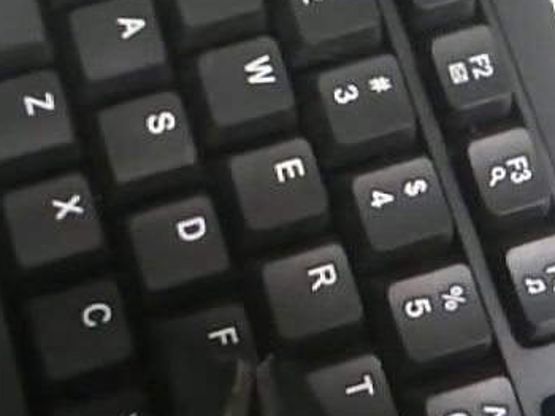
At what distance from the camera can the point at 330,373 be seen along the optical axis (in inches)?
4.97

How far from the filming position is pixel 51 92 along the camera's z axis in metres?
0.134

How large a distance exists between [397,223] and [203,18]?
49 mm

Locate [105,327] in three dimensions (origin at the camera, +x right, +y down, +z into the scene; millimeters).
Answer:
(-28, 20, 126)

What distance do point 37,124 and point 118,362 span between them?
0.141ft

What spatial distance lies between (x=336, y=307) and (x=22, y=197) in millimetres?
56

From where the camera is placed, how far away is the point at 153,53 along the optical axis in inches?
5.37

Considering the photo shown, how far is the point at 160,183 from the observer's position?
13.3cm

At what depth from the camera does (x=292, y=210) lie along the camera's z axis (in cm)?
13.2

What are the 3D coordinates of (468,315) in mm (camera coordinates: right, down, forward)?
(31, 18, 129)

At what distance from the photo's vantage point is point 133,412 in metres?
0.124

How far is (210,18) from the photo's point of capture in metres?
0.138

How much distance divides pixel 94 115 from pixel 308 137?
0.122ft

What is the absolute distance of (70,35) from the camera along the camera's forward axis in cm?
13.7

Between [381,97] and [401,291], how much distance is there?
1.32 inches

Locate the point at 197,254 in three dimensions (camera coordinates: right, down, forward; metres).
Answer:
(-0.013, 0.008, 0.130)

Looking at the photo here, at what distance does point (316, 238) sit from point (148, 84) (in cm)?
4.0

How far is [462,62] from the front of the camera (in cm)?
13.8
